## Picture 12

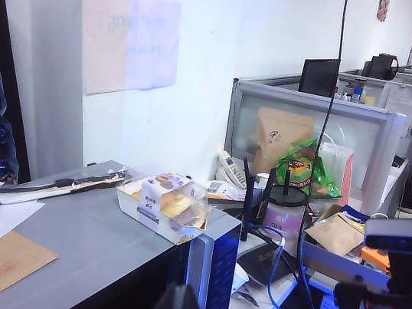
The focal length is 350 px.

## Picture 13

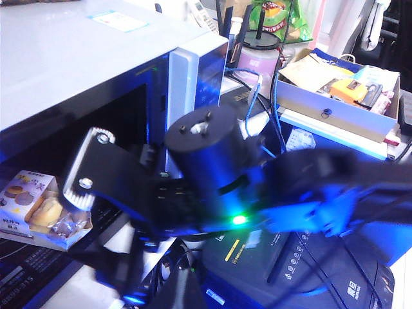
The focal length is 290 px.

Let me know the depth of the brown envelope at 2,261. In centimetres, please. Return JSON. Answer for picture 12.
{"result_cm": 39.8}
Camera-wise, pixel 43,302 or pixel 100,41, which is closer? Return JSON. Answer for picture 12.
{"result": "pixel 43,302"}
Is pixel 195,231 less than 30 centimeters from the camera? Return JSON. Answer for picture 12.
{"result": false}
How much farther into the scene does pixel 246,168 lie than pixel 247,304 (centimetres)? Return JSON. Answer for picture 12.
{"result_cm": 36.0}
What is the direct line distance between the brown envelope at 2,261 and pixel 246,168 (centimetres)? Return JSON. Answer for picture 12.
{"result_cm": 81.2}
